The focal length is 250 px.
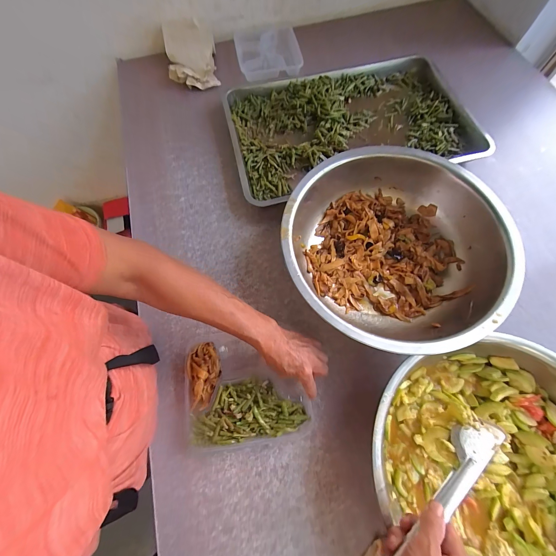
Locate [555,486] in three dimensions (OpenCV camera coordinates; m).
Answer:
(0.405, 0.304, 0.367)

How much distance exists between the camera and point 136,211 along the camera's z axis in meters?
0.629

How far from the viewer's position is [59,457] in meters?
0.212

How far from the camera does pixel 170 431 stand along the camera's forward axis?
1.449 feet

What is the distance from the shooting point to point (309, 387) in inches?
15.79

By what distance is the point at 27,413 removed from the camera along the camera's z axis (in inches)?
7.51

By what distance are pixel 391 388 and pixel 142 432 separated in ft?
1.180

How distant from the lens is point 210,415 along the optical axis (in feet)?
1.380

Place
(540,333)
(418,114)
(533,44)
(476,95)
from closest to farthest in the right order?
(540,333)
(418,114)
(533,44)
(476,95)

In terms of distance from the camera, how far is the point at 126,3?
2.374 feet

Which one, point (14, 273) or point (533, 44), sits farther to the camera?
point (533, 44)

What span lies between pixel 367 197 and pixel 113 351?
0.547m

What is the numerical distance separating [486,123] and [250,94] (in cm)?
90.6

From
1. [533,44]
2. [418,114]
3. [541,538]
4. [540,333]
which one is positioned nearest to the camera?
[541,538]

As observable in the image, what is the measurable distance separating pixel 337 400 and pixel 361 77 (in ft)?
2.545

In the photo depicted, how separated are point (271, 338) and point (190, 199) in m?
0.413

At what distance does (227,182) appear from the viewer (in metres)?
0.623

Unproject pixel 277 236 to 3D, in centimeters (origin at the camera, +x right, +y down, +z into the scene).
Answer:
(-0.2, -9.3, 56.1)

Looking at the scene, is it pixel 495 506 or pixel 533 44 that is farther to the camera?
pixel 533 44

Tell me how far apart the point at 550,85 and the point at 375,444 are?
120.6 cm

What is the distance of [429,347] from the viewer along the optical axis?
1.210 feet

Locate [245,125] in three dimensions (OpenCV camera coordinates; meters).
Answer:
(-0.088, -0.406, 0.671)

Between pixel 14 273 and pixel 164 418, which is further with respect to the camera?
pixel 164 418
